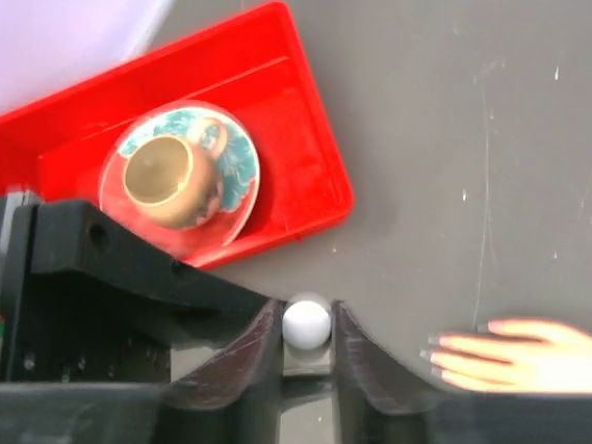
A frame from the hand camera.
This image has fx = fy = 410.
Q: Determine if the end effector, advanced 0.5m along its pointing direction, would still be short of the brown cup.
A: nope
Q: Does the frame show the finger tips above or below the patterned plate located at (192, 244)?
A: below
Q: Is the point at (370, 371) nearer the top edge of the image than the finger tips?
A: nope
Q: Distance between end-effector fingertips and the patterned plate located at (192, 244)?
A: 0.379m
